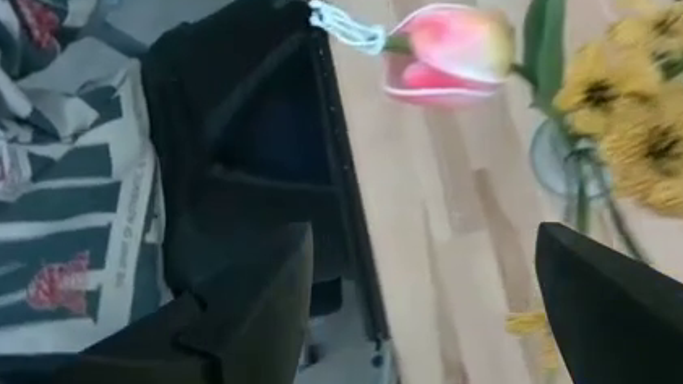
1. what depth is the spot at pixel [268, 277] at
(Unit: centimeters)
8.1
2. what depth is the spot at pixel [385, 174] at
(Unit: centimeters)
45.7
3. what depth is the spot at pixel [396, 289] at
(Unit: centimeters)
43.9
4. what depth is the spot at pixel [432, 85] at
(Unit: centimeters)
16.0
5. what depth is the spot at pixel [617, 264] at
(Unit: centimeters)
8.2
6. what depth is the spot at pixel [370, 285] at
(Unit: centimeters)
44.9
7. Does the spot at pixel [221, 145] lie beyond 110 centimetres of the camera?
no
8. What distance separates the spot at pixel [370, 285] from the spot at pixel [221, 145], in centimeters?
42.8
